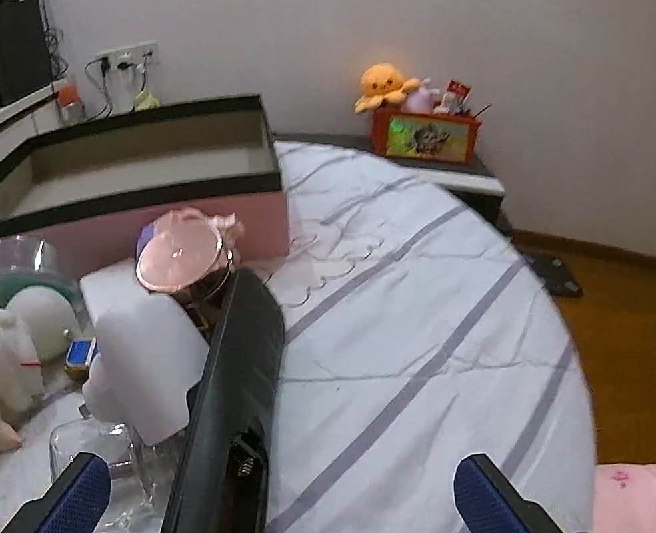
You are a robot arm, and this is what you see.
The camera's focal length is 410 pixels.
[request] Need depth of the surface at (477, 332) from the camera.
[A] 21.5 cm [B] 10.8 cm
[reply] [A] 21.5 cm
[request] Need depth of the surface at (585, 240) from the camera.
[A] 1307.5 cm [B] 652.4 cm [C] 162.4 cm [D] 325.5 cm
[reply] [C] 162.4 cm
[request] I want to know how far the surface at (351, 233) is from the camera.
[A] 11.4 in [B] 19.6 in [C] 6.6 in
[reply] [A] 11.4 in
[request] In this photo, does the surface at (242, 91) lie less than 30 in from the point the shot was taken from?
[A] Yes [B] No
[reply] [B] No
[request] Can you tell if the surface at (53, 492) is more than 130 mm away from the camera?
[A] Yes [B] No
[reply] [B] No
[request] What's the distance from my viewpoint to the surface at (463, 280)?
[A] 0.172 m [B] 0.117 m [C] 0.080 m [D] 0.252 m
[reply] [D] 0.252 m
